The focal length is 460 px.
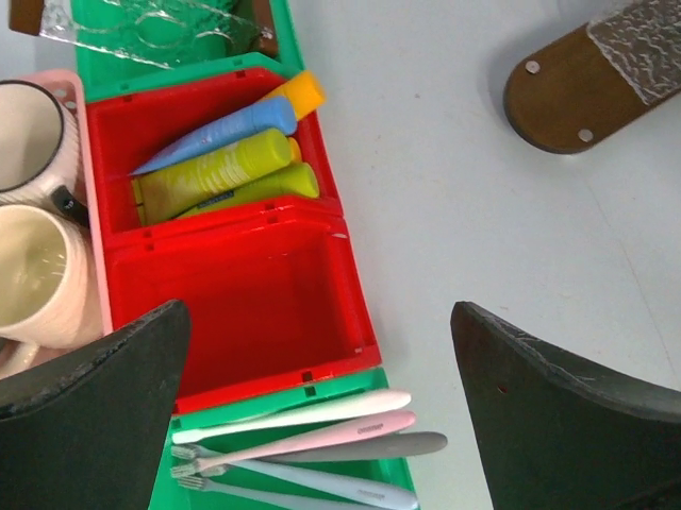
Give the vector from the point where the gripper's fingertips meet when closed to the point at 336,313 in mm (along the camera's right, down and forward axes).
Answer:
(4, 26, 205)

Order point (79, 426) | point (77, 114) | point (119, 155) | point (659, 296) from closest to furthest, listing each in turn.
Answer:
point (79, 426)
point (77, 114)
point (119, 155)
point (659, 296)

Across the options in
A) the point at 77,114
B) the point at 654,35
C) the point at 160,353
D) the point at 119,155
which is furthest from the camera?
the point at 654,35

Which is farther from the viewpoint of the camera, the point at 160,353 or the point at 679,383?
the point at 679,383

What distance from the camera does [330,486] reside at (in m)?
0.31

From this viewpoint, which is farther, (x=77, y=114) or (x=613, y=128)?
(x=613, y=128)

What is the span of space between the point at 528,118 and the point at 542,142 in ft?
0.08

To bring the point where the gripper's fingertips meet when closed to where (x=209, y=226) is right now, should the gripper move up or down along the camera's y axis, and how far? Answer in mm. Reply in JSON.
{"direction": "up", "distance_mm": 39}

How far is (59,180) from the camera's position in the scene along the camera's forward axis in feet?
1.04

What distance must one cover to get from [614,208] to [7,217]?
1.618 feet

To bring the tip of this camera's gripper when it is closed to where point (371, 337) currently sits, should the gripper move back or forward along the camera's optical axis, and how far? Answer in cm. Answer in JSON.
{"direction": "forward", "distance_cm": 19.8}

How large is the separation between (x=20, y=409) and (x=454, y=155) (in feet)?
1.33

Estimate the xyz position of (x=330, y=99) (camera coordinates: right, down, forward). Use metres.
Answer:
(-0.010, -0.148, 0.434)

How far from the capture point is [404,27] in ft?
1.50

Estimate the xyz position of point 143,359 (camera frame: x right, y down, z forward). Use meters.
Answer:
(-0.048, 0.026, 0.110)

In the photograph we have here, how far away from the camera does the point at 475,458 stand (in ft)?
1.19

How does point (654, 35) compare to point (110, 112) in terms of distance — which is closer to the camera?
point (110, 112)

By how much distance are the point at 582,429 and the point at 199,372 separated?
1.109 ft

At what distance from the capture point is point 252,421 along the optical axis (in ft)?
1.08

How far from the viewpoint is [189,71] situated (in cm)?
34.8

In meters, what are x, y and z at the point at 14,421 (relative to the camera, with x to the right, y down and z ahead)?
(-0.047, 0.024, 0.064)

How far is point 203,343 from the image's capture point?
0.37m

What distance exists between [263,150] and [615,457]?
286 mm

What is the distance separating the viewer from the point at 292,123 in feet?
1.11

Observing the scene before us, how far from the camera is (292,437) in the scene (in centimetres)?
32.8

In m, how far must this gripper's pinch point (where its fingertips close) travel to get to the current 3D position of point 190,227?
0.20

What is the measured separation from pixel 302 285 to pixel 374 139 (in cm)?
15.1
